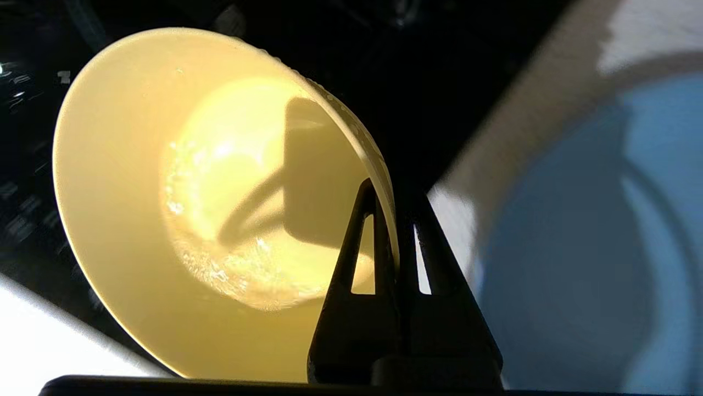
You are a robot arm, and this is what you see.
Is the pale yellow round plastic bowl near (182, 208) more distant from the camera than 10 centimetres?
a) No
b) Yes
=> b
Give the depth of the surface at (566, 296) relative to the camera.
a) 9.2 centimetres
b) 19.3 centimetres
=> b
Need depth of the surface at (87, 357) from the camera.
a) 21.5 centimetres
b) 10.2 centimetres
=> a
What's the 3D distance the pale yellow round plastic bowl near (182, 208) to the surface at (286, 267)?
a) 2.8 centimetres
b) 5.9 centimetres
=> b
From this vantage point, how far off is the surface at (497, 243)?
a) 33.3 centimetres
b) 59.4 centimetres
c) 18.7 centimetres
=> c
